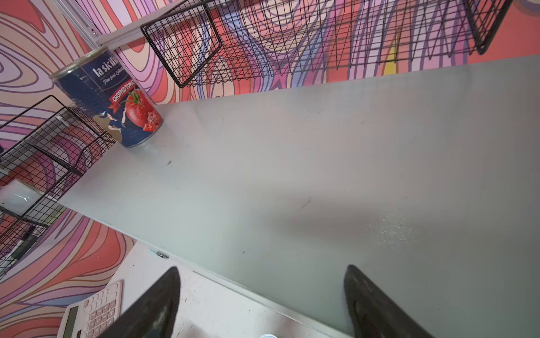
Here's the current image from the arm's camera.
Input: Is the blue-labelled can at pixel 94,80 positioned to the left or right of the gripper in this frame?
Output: left
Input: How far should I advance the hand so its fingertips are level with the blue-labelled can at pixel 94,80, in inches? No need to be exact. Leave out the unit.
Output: 7
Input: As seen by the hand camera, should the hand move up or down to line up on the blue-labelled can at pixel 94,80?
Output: up
